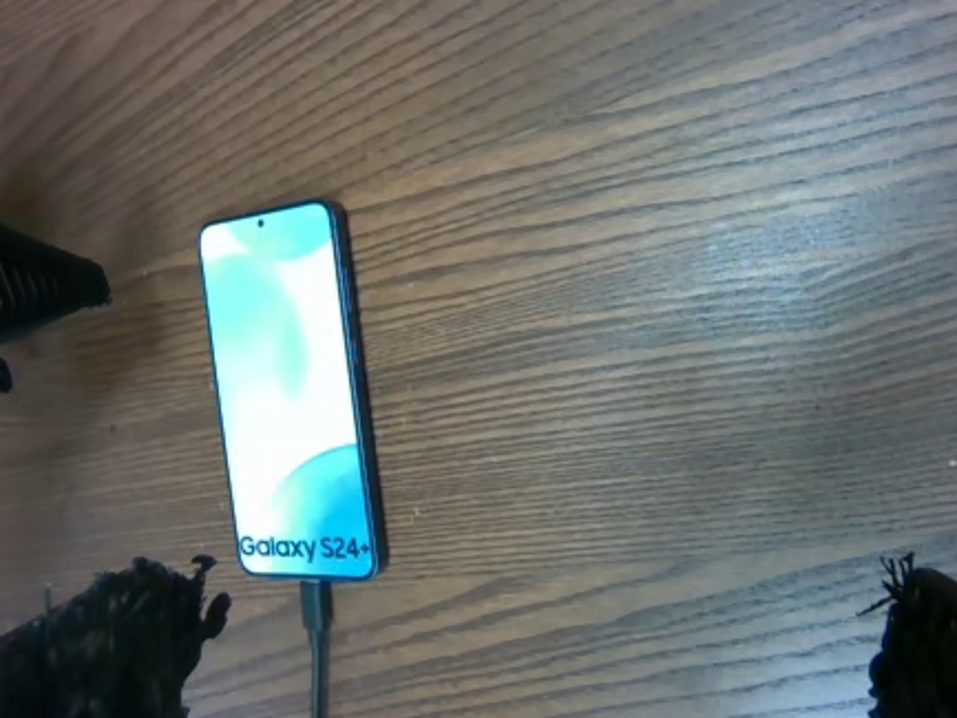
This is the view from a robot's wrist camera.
Measured sideways from the fingers, the position of the phone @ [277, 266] is 0.114 m left.
Ignoring sideways offset, the phone is ahead of the fingertips along the gripper's pointing direction by 0.212 m.
